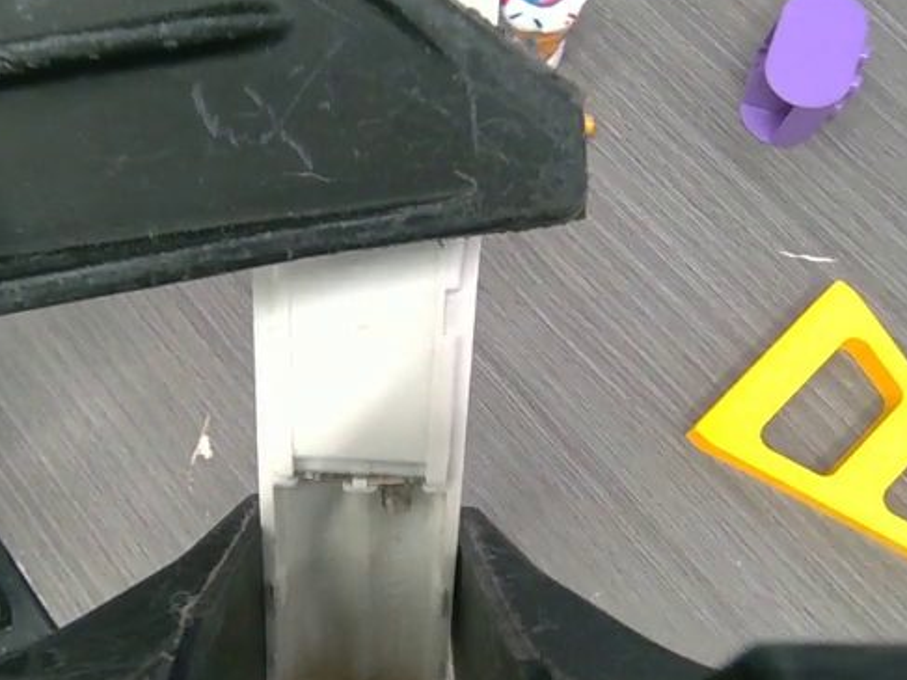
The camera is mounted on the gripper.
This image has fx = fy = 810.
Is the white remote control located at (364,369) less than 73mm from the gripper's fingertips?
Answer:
yes
